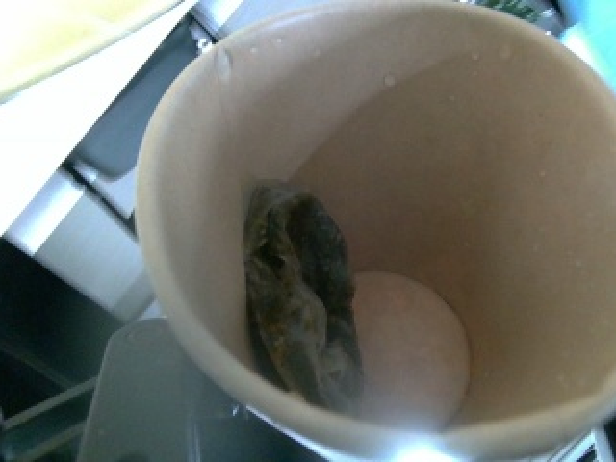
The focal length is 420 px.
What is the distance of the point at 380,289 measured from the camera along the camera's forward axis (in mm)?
149

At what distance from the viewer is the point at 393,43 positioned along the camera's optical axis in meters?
0.086

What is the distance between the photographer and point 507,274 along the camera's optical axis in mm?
99

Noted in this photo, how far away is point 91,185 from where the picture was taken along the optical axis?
98.7 centimetres

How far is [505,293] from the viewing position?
102mm

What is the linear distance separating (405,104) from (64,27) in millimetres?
297

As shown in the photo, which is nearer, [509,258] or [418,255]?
[509,258]

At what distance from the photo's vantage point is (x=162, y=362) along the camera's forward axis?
0.213 feet

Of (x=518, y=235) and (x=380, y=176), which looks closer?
(x=518, y=235)

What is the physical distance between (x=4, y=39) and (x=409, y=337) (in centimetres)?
29.9

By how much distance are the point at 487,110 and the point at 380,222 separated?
0.183ft

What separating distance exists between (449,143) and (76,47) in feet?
1.032

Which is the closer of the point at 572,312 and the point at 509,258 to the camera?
the point at 572,312

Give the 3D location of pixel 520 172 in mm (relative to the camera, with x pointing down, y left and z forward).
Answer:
(-13, -46, 87)

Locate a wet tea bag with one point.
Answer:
(303, 289)

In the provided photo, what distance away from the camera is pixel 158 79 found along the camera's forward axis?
96.4 cm

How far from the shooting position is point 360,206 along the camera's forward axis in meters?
0.130

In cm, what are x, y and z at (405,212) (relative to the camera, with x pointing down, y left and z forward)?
(-0.6, -3.1, 12.9)
